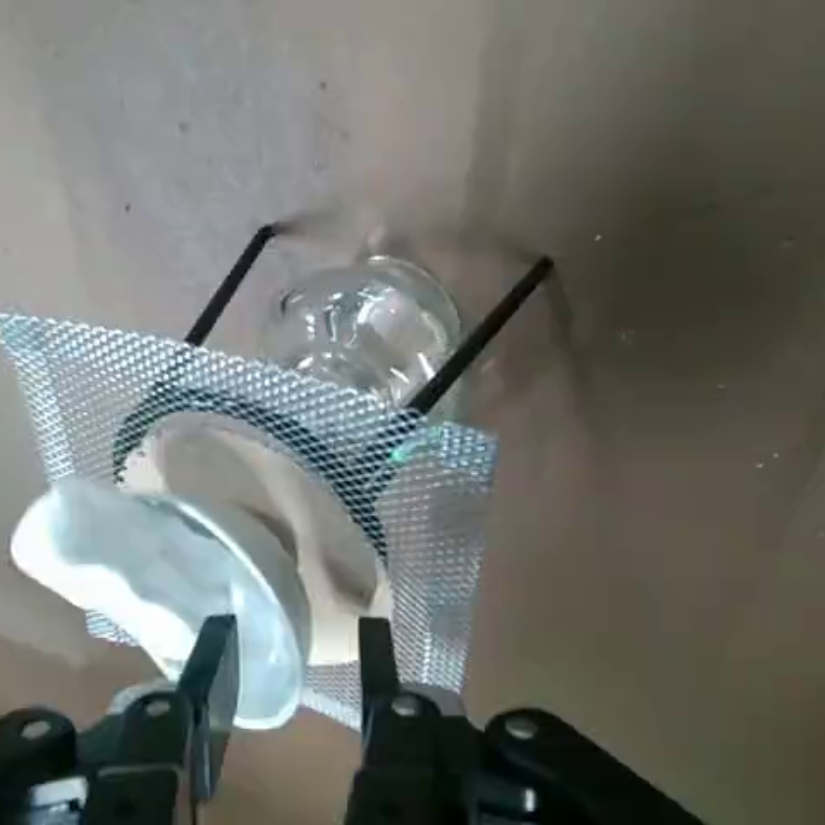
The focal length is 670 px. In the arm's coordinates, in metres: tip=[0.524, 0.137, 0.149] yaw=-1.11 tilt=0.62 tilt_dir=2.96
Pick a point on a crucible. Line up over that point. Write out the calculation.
Crucible: pixel (268, 605)
Where the gripper would land: (299, 648)
Gap right in the picture ≈ -0.008 m
Gap up in the picture ≈ 0.012 m
Picture right, in the arm's axes = (cos(yaw), sin(yaw)) = (cos(-1.11), sin(-1.11)) = (0.445, -0.896)
Picture up, in the arm's axes = (-sin(yaw), cos(yaw)) = (0.896, 0.445)
Move = gap right * picture right + gap up * picture up = -0.008 * (0.445, -0.896) + 0.012 * (0.896, 0.445) = (0.007, 0.013) m
Goal = tip + move = (0.524, 0.137) + (0.007, 0.013) = (0.531, 0.150) m
Length of the move = sqrt(0.007^2 + 0.013^2) = 0.015 m
Lined up to begin with (within 0.02 m)? 0.015 < 0.02, so yes
